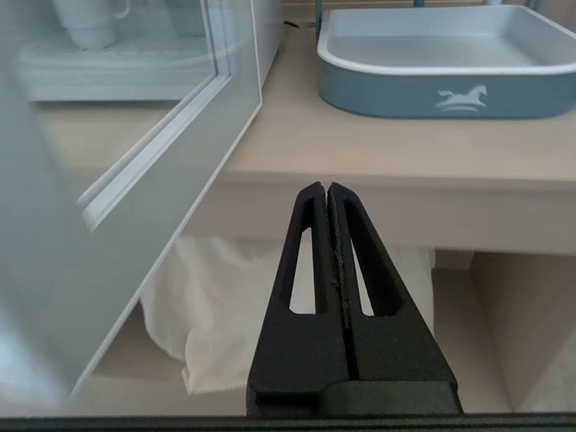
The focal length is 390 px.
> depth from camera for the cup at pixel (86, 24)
It's about 53.4 cm away.
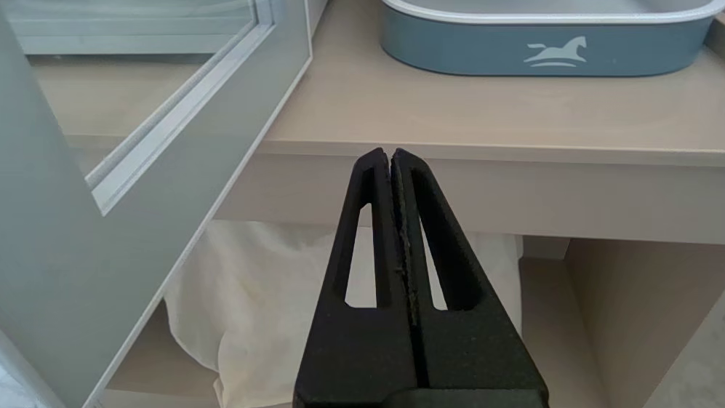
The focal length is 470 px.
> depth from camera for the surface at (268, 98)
It's about 38.2 cm away.
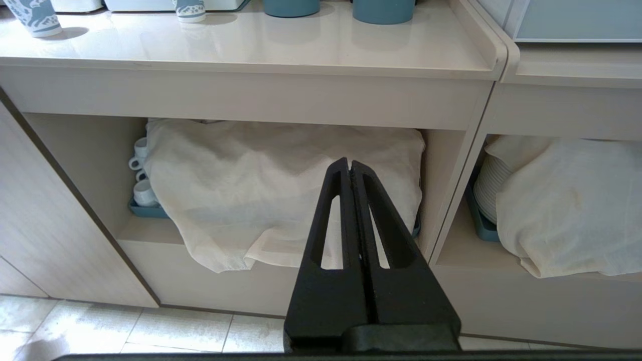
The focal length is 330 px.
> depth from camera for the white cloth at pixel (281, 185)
It's about 78.6 cm away.
